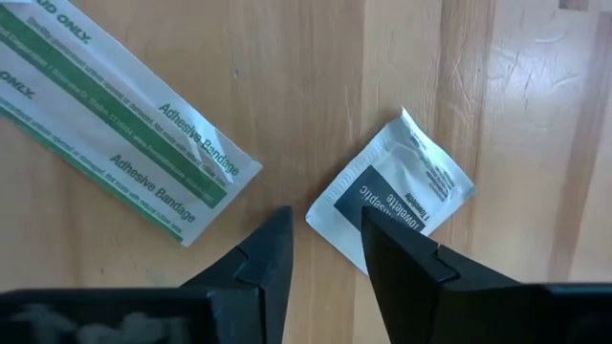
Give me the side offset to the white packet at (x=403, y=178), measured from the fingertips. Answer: Probably 1.1 inches to the right.
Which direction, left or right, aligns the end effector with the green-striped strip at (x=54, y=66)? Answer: Going by the photo, left.
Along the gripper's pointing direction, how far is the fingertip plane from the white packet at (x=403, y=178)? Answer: That'd be 0.5 inches.
